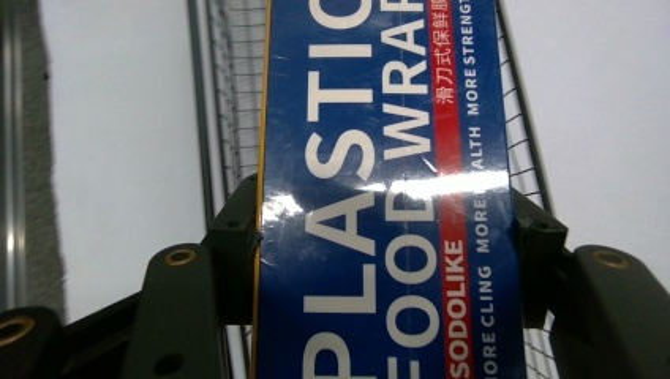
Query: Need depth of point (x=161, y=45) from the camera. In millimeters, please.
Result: About 262 millimeters from the camera.
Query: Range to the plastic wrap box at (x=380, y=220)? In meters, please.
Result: Estimated at 0.076 meters.
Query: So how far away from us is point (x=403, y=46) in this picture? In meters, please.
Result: Looks like 0.083 meters.
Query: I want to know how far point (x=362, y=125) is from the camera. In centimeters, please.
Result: 8.0 centimeters.
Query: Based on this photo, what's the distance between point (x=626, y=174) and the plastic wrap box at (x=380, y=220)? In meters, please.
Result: They're about 0.262 meters apart.
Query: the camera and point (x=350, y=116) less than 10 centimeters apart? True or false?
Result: True.
